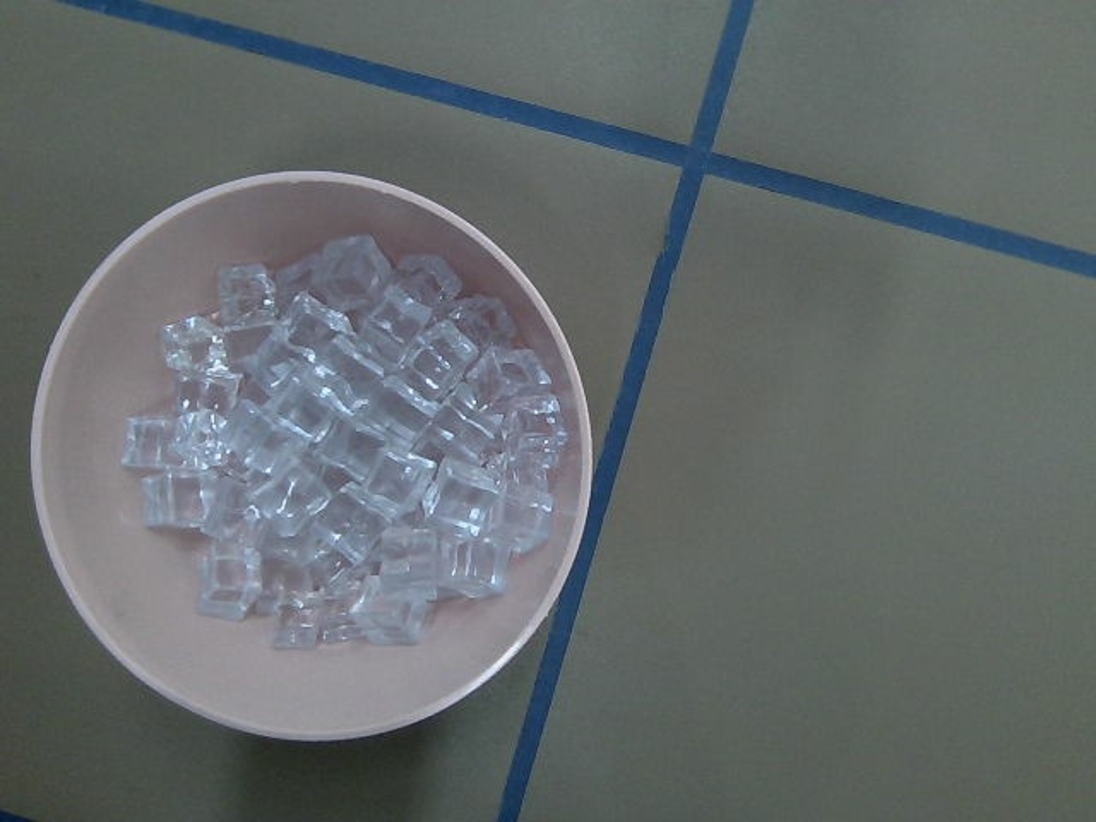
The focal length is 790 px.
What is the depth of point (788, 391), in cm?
36.6
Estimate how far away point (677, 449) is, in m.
0.369
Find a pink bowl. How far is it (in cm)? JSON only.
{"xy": [127, 574], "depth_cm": 31.3}
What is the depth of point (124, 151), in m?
0.376
